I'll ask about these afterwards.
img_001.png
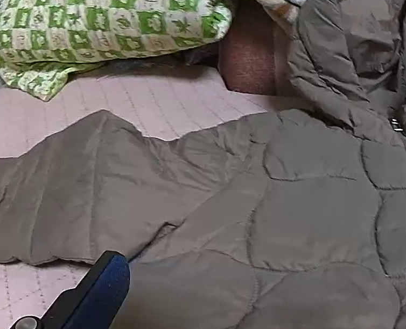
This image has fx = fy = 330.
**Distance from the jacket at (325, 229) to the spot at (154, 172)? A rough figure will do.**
6 inches.

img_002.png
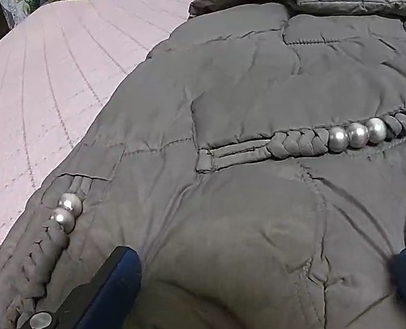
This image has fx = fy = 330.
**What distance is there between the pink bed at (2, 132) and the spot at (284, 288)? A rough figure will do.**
11 inches.

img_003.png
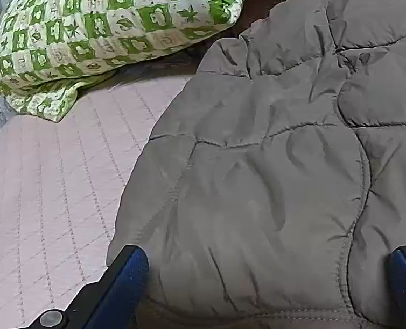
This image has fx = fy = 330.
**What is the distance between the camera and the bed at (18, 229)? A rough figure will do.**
13 inches.

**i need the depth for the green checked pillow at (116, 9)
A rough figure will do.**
16 inches.

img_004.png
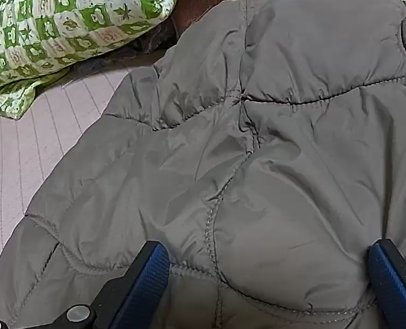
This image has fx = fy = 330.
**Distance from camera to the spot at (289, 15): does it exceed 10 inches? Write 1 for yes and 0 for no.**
0

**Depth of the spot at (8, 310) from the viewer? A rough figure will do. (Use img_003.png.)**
9 inches.

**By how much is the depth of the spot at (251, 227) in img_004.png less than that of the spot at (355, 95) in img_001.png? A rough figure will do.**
10 inches.

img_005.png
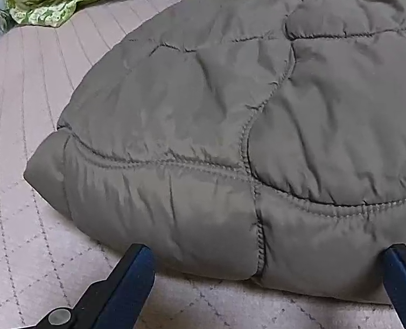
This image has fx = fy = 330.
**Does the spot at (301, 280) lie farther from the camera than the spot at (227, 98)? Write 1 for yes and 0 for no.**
0

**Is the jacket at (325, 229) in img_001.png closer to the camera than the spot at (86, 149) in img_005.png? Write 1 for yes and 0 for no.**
0

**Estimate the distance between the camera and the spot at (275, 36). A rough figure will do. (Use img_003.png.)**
10 inches.

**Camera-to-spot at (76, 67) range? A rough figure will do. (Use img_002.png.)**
13 inches.

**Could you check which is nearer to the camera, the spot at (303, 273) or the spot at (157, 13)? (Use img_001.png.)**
The spot at (303, 273).

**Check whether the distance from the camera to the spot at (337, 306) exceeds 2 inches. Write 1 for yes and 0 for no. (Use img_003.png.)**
1

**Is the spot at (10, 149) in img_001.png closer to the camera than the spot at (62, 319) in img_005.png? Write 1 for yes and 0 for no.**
0

